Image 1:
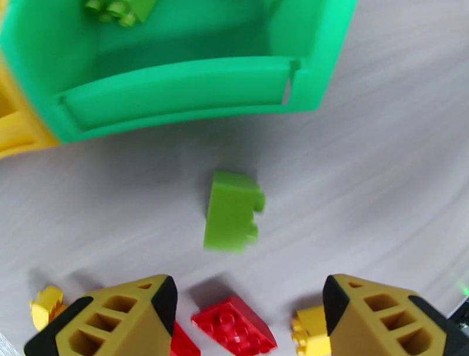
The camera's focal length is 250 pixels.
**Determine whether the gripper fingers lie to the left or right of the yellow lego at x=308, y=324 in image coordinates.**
left

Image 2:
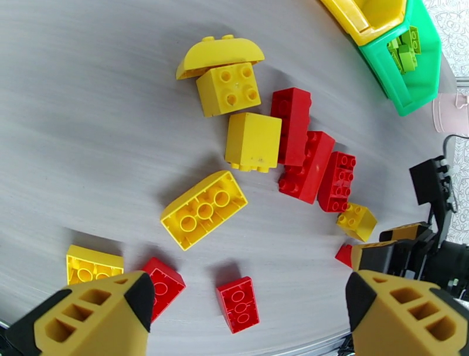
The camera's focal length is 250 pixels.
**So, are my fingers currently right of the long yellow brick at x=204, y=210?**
Yes.

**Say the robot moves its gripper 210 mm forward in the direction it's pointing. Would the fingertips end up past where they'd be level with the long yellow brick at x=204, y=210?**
Yes.

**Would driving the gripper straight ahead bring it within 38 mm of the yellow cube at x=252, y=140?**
Yes.

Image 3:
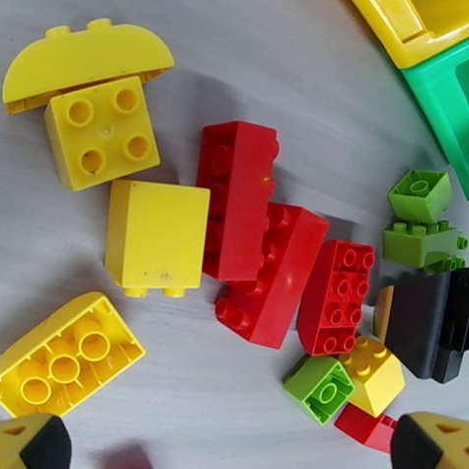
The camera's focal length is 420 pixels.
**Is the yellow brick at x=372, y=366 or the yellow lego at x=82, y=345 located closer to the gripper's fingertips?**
yellow lego

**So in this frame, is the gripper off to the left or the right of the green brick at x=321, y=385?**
left

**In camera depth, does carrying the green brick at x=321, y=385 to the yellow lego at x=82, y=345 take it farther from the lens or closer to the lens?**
closer

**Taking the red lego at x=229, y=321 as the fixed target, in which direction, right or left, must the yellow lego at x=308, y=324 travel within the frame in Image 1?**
left

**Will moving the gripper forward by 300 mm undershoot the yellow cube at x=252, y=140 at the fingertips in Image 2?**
No.

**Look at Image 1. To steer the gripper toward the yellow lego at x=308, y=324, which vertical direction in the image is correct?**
down

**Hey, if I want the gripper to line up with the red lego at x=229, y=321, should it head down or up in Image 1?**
down

